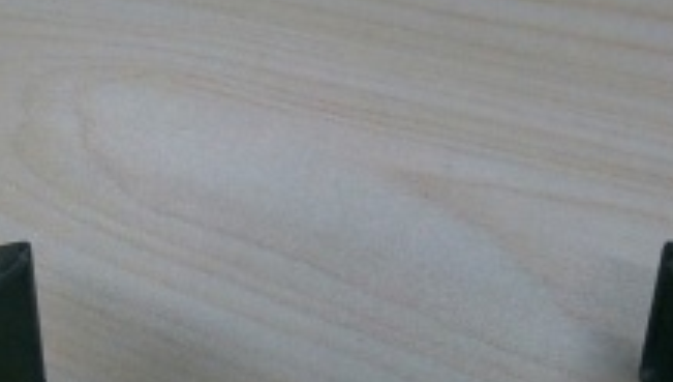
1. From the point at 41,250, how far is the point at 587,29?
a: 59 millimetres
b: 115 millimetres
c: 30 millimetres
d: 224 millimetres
b
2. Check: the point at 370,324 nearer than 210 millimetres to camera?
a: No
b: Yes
b
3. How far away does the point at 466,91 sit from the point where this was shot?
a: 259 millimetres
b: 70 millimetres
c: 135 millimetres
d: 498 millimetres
c
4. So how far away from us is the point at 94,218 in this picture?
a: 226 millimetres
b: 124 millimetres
b
